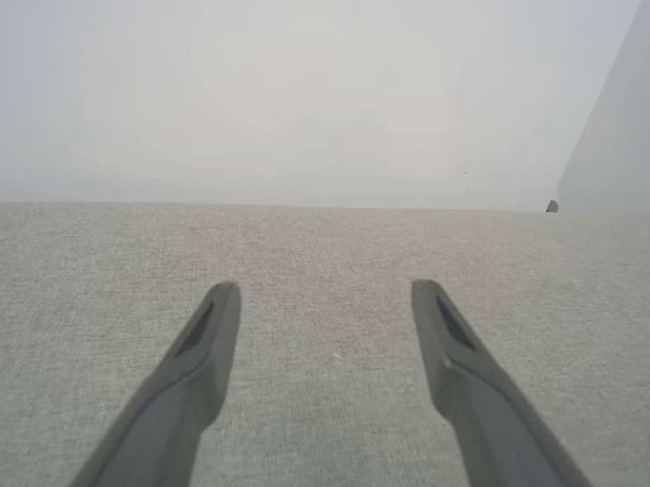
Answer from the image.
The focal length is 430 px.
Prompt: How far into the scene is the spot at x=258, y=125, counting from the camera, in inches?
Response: 20.2 in

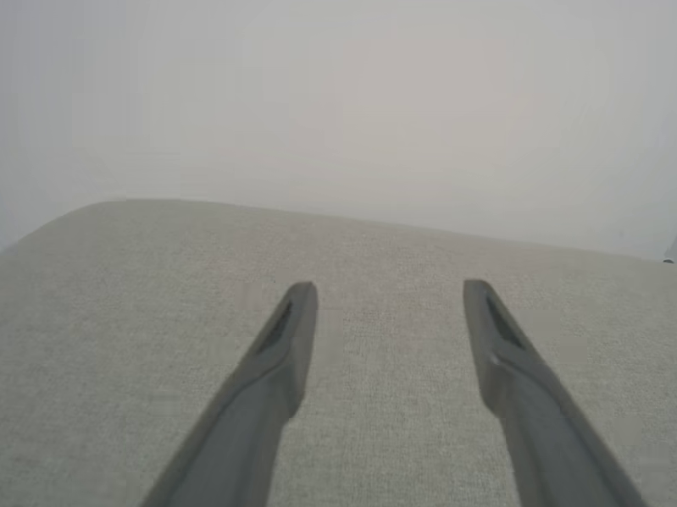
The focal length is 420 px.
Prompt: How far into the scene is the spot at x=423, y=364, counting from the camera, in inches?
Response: 11.2 in

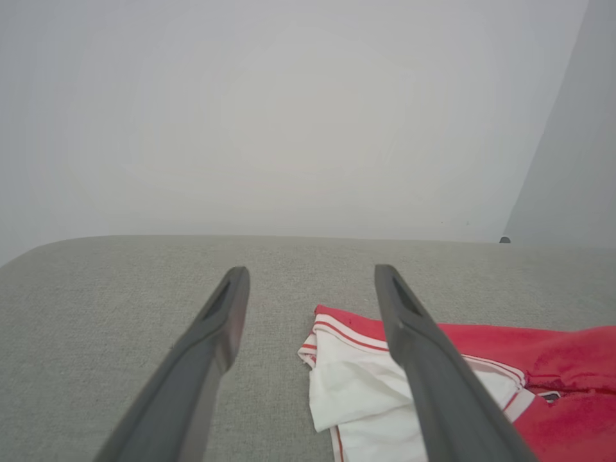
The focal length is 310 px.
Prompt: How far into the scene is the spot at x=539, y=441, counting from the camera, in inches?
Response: 7.7 in

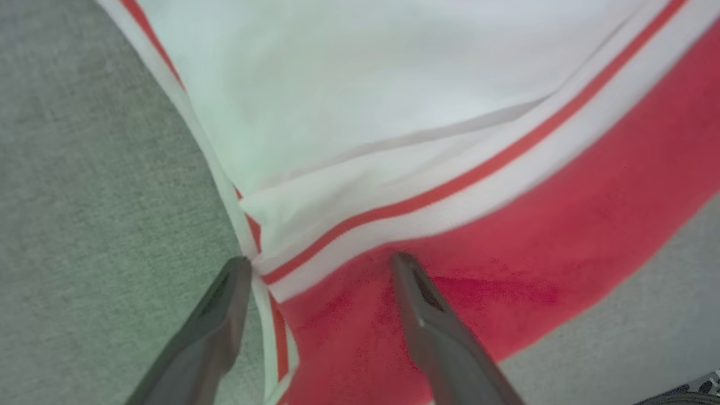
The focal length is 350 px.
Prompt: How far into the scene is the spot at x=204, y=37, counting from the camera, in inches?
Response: 3.4 in

